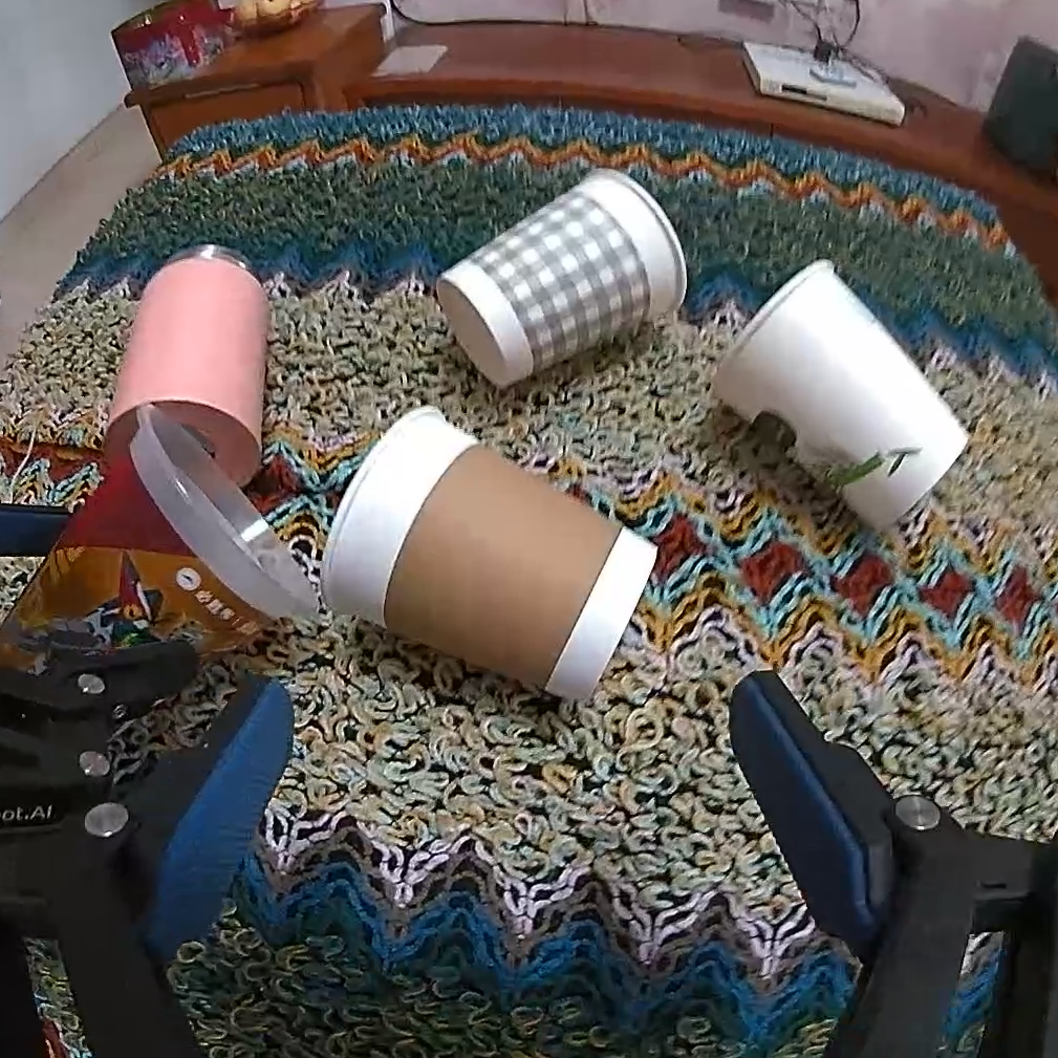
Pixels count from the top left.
In a mirrored copy of this image, which would be further right, the pink cup at x=198, y=331 or the brown-sleeved cup at x=454, y=549?

the pink cup

Which way would a fan aimed from the pink cup at x=198, y=331 at the brown-sleeved cup at x=454, y=549 push the air, left or right as seen by the camera?

right

